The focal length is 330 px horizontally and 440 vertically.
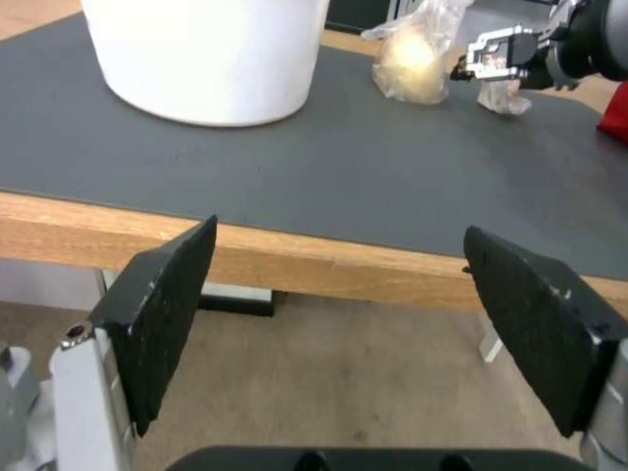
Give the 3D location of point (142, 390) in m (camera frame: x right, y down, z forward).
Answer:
(-0.042, 0.029, 0.079)

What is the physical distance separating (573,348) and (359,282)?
0.437 feet

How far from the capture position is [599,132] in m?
0.453

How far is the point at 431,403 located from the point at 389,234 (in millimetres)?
955

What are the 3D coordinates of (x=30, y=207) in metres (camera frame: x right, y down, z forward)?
(-0.156, -0.012, 0.177)

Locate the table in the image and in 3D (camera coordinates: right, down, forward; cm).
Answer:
[327, 262], at (0.9, 1.2, 19.8)

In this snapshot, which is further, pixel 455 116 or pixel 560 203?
pixel 455 116

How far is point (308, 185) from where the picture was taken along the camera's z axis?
9.26 inches

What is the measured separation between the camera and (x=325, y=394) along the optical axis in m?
0.980

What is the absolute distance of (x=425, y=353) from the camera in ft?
3.753

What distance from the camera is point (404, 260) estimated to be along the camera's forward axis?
20.4 cm

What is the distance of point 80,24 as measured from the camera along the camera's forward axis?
1.237 feet

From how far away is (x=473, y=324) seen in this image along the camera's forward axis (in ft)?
4.205

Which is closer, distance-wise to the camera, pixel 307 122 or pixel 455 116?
pixel 307 122

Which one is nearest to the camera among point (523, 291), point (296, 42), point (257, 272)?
point (523, 291)

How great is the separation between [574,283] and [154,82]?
0.842 ft

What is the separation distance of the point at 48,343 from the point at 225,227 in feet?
3.635

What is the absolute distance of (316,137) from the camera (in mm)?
288
